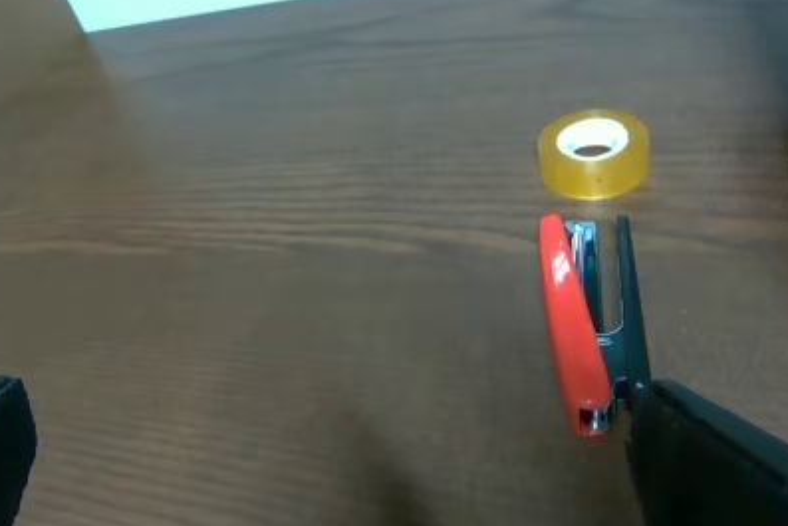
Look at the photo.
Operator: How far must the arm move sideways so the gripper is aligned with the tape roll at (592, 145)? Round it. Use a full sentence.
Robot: The lateral move that lines the hand up with the tape roll at (592, 145) is 14cm right.
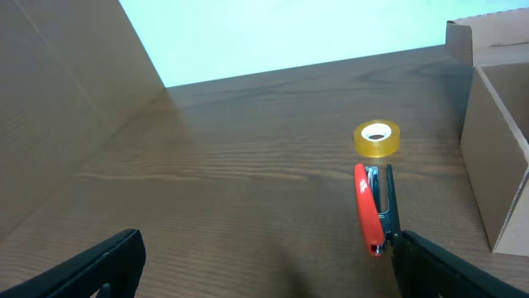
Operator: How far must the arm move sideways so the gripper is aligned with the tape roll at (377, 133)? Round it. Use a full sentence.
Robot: The lateral move that lines the hand up with the tape roll at (377, 133) is 14cm right.
